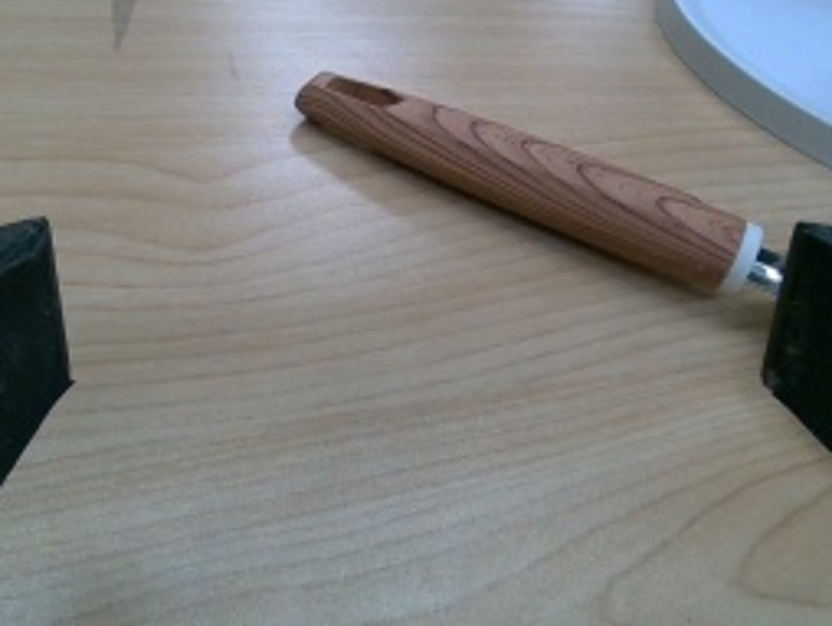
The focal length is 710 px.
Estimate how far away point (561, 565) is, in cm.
12.2
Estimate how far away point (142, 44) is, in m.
0.225
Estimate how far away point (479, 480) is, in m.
0.132
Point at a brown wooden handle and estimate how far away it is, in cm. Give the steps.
Location: (614, 208)
Endpoints: (310, 83), (749, 265)
Size in pixels = √((749 − 310)² + (265 − 83)²) = 475 px
Real size ≈ 11.8 cm
Depth = focal length × real size ÷ size in pixels = 710 × 11.8 ÷ 475 = 17.6 cm
